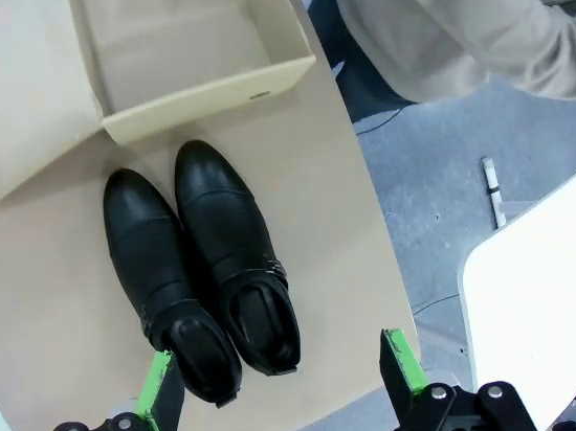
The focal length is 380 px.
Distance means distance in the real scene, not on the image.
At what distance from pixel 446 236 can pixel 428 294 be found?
265 millimetres

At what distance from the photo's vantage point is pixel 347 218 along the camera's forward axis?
485 millimetres

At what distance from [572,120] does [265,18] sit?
2.406 m

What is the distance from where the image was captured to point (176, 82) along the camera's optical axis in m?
0.424

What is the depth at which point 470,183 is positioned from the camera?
1.620 meters

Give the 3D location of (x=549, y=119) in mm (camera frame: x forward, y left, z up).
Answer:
(1818, -1533, 560)

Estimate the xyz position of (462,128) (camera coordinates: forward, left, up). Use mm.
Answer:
(1607, -806, 403)

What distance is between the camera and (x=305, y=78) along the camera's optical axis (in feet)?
1.537

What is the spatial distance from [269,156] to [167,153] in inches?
4.82

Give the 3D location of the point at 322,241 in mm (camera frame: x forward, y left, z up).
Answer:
(476, -43, -32)

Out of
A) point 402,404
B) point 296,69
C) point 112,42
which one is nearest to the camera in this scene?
point 402,404

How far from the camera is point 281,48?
0.401 meters

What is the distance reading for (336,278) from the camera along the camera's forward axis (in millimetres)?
482

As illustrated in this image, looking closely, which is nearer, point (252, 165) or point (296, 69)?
point (296, 69)

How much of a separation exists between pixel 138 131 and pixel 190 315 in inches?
7.61

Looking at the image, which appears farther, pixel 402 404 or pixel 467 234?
pixel 467 234

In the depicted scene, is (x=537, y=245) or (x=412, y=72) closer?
(x=412, y=72)

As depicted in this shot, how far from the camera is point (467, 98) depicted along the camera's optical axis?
1.619m

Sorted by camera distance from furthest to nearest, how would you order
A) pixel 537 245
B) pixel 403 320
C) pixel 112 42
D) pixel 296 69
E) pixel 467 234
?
pixel 467 234, pixel 537 245, pixel 403 320, pixel 112 42, pixel 296 69

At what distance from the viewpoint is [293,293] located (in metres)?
0.466

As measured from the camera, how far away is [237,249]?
0.373m

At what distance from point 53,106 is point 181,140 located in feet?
0.548

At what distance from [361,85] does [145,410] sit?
0.712m
